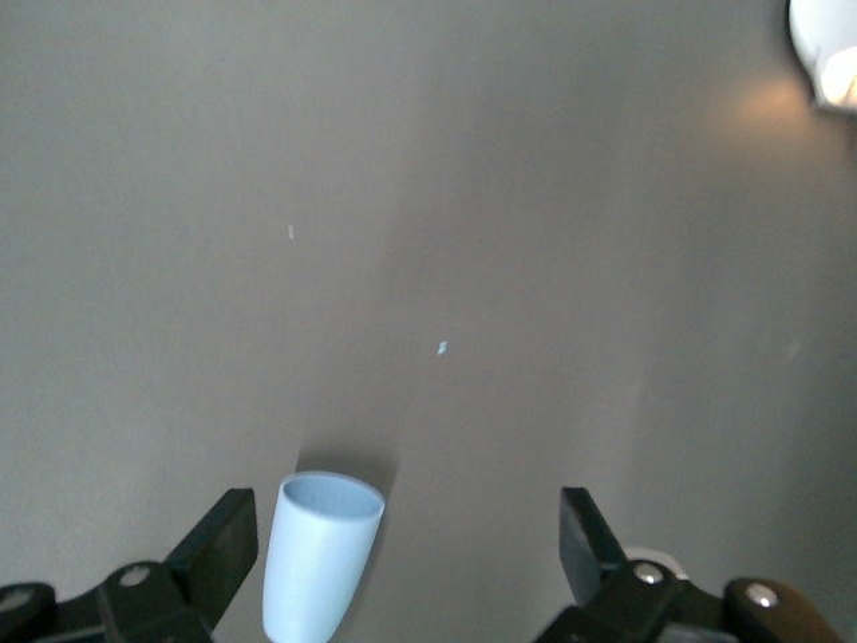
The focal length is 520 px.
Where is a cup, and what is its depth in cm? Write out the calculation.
Location: (318, 555)
Edge pixels: (268, 550), (363, 569)
Span in the image = sqrt((363 - 268)^2 + (569 - 550)^2) = 97 px
Actual span: about 6.8 cm
Distance from the camera = focal length * actual span / span in the image = 520 * 6.8 / 97 = 36.5 cm
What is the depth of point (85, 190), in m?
0.37
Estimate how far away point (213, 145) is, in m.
0.40
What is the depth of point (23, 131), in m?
0.36
